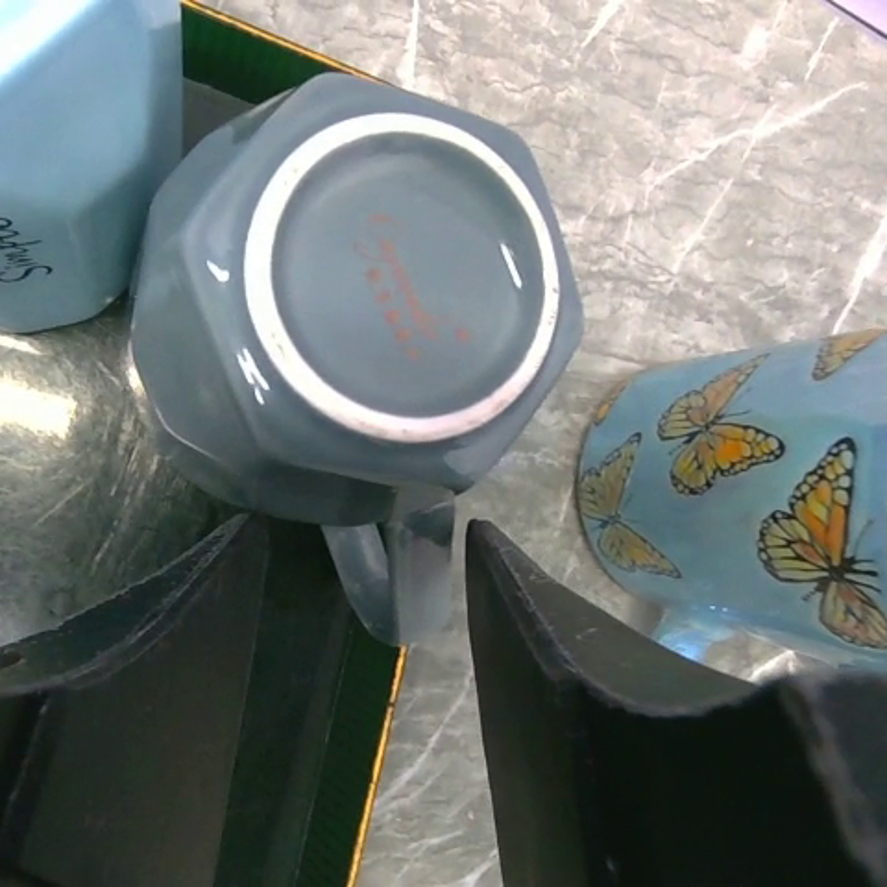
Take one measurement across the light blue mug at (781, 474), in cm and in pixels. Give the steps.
Real size ≈ 7.7 cm
Opposite edges: (781, 344), (781, 643)
Apparent size = 643 - 344 = 299 px
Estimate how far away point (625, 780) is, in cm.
5.4
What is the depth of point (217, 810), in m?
0.11
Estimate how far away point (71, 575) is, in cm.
19.3
